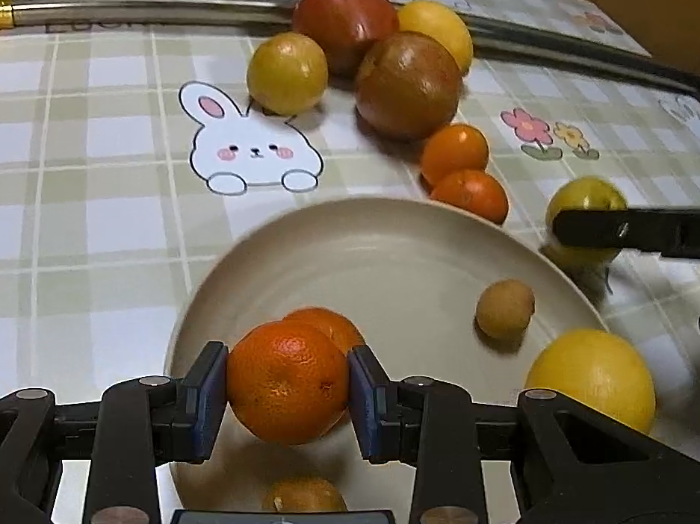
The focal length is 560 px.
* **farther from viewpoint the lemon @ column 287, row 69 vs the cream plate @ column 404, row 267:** The lemon.
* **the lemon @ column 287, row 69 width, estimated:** 4.3cm.
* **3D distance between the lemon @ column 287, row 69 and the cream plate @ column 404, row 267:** 12.1cm.
